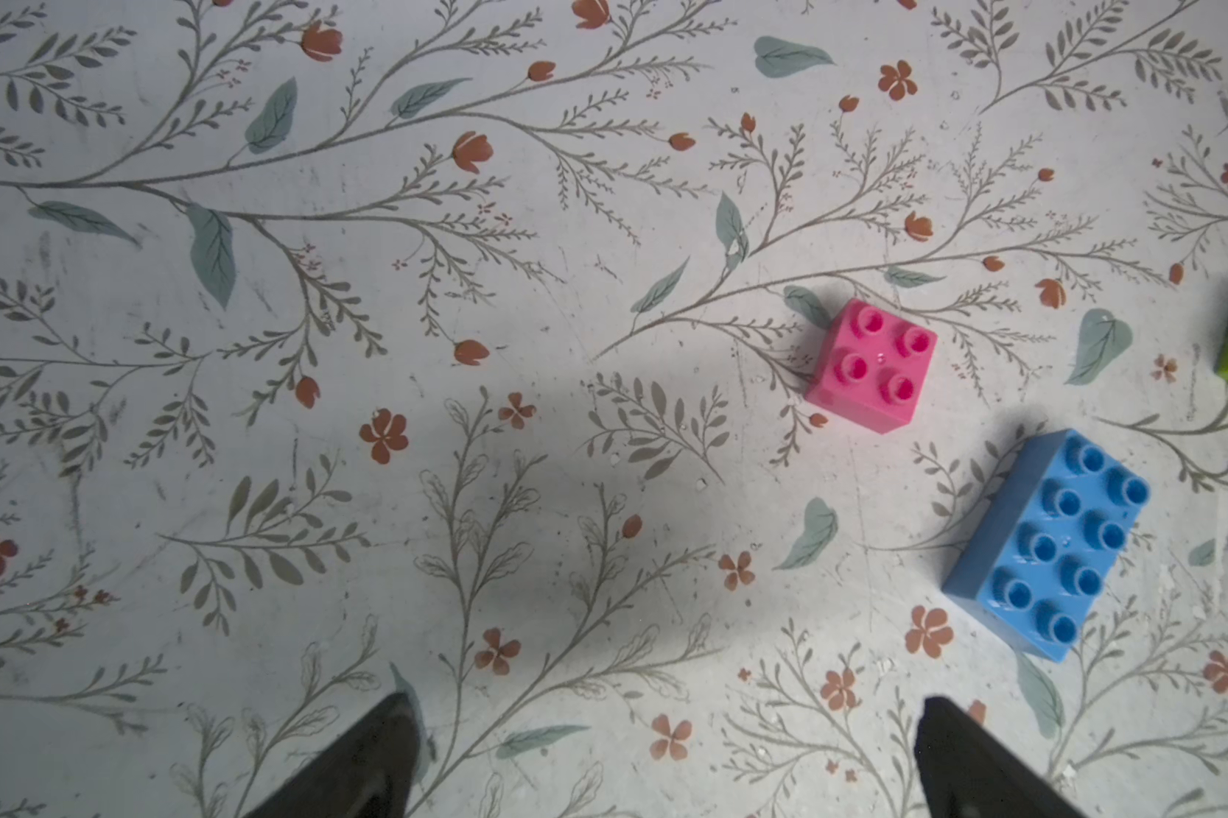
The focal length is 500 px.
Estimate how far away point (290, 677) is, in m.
0.16
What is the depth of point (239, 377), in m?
0.17
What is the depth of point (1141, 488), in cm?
15.8
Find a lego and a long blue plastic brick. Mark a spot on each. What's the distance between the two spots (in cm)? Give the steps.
Lego: at (874, 360), depth: about 16.2 cm
Long blue plastic brick: at (1036, 562), depth: about 15.2 cm
Offset in the image plane: about 7.5 cm
Depth offset = 16.2 - 15.2 = 1.0 cm
Distance = sqrt(offset in the image plane^2 + depth offset^2) = sqrt(7.5^2 + 1.0^2) = 7.6 cm
